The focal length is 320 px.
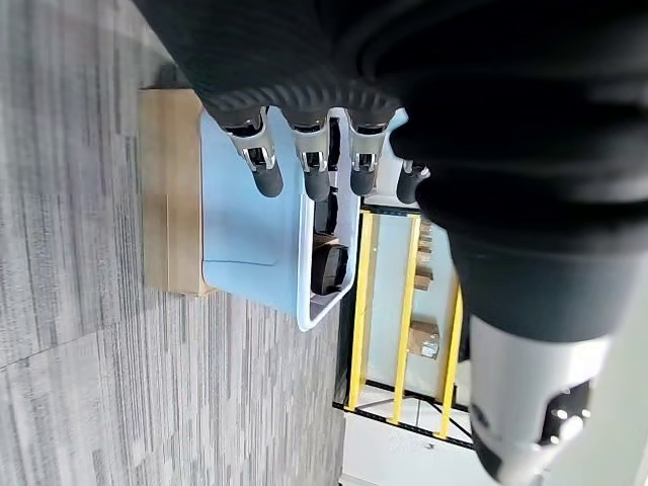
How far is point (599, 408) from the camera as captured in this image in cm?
188.5

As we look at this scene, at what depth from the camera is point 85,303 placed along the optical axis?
519 millimetres

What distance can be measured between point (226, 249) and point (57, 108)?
0.966 ft

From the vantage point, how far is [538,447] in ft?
0.202

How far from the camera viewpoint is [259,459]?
122.0 cm

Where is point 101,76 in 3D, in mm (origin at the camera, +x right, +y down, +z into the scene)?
(-342, -276, 473)

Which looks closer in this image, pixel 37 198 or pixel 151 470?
pixel 37 198

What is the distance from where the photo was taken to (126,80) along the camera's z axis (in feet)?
1.668

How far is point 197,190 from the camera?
21.65 inches

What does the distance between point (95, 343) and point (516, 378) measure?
2.191 feet

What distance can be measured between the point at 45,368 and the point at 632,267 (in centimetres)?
66.1

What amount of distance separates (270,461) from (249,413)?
36.8cm

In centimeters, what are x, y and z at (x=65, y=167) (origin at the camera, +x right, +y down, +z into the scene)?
(-37.6, -13.3, 44.9)

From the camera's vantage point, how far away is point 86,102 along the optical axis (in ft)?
1.505

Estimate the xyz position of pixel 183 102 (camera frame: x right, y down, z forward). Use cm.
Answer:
(-23.9, -25.7, 51.6)

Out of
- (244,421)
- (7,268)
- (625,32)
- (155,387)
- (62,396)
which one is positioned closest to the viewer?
(625,32)

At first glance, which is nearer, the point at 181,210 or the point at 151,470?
the point at 181,210

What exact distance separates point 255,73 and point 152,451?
0.879 m

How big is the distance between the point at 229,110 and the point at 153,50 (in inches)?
24.26

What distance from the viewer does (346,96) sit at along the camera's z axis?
0.083 m

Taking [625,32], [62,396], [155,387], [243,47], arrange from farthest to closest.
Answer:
[155,387] > [62,396] > [243,47] > [625,32]

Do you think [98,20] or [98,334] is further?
[98,334]

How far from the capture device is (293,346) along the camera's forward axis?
4.623 feet
